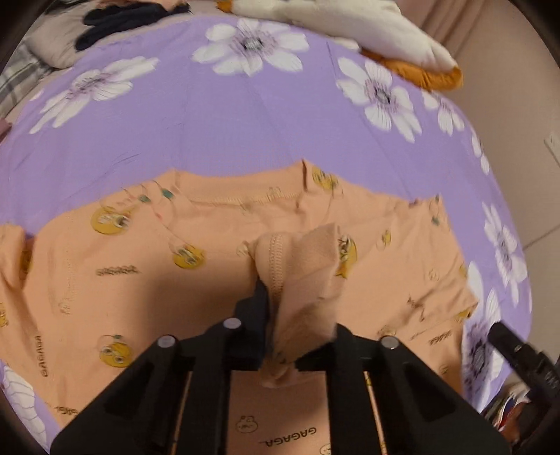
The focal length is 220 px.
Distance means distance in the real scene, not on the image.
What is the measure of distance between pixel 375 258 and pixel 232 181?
12.8 cm

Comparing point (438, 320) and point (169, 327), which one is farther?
point (438, 320)

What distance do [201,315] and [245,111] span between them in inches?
8.63

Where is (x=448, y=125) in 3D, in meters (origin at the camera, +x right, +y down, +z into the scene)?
(0.505, -0.311, 0.443)

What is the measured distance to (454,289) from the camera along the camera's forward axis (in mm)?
166

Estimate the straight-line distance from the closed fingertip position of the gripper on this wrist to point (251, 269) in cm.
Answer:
2.1

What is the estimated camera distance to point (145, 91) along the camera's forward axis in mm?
210

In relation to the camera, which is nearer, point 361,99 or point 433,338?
point 433,338

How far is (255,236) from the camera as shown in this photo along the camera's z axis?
0.144m

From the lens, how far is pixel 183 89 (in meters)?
0.226

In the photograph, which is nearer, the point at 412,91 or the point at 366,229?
the point at 366,229

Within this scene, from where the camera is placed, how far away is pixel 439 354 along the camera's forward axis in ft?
0.419

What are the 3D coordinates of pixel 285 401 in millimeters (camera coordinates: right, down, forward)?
(3, 100, 94)

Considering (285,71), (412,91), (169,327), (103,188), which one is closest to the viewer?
(169,327)

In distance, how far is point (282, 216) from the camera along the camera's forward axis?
15.5 cm

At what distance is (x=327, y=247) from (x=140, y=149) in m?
0.188

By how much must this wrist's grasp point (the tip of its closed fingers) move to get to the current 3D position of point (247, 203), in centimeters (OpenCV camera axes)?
(-2.4, -5.3, 2.5)

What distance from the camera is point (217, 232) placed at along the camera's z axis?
13.9cm

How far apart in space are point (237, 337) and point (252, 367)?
13 millimetres

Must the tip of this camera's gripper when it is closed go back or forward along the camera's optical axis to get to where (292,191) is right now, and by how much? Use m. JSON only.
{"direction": "forward", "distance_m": 0.037}

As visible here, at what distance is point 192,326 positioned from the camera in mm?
107

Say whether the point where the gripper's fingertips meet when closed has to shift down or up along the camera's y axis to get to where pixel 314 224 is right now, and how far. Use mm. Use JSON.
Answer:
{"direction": "up", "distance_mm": 38}

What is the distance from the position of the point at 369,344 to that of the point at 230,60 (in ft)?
1.411

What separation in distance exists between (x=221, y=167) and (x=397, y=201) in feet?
0.592

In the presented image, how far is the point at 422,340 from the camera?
0.434 feet

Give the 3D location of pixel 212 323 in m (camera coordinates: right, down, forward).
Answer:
(-0.039, 0.055, 0.111)

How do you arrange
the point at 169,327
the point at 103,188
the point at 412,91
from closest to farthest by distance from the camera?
the point at 169,327 → the point at 103,188 → the point at 412,91
